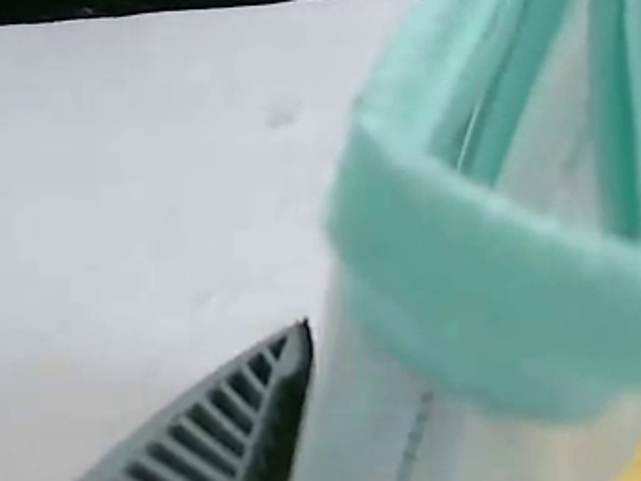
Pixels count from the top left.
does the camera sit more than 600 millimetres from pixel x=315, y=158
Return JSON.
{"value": false}

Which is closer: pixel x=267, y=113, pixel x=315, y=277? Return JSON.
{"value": "pixel x=315, y=277"}

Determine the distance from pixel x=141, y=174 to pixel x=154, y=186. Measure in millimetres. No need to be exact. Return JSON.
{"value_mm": 8}

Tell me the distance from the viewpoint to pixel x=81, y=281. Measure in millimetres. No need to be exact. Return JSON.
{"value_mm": 302}

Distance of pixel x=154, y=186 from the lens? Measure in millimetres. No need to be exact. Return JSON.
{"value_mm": 334}

